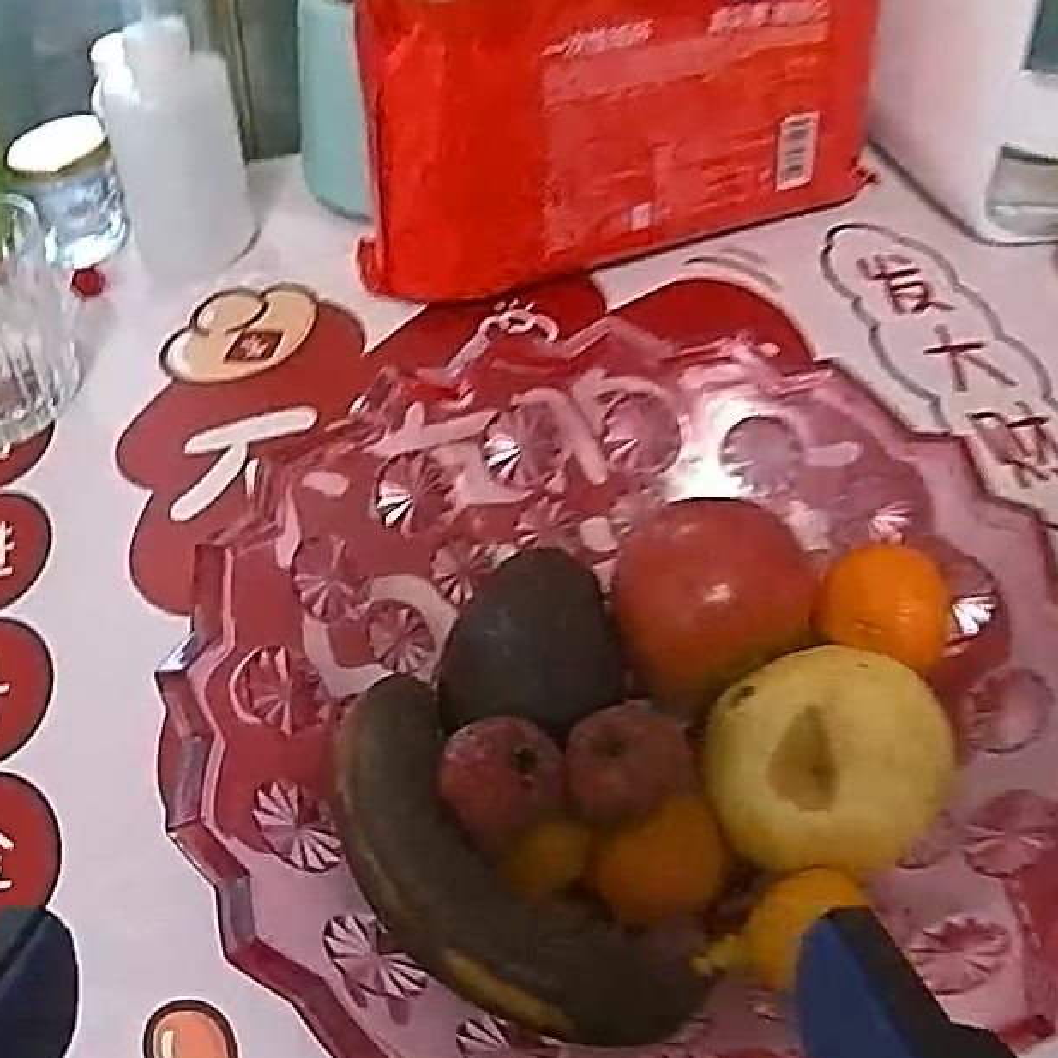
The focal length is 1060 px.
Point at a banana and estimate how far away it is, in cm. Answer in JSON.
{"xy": [547, 967], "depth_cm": 24.0}
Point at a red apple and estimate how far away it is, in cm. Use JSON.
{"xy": [709, 589], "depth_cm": 29.8}
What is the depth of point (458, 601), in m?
0.35
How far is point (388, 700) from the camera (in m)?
0.30
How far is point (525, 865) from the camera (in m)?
0.28
